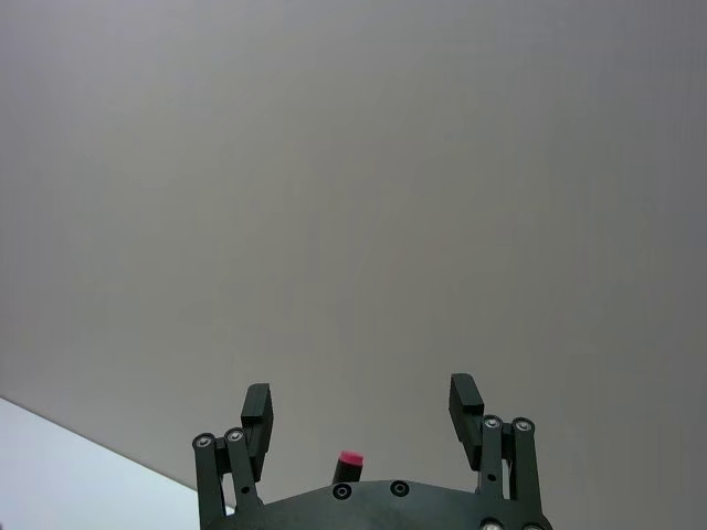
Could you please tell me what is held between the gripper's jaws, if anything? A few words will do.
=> Nothing between the jaw tips
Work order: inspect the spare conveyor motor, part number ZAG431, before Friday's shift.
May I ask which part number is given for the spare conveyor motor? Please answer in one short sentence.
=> The part number for the spare conveyor motor is ZAG431.
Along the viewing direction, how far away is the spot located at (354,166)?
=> Its depth is about 32.8 cm.
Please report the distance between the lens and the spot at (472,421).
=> The depth is 14.6 cm.
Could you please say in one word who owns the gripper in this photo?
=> Unknown
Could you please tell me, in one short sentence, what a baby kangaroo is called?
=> A baby kangaroo is called a joey.
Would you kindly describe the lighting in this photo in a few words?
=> Dim and fairly even
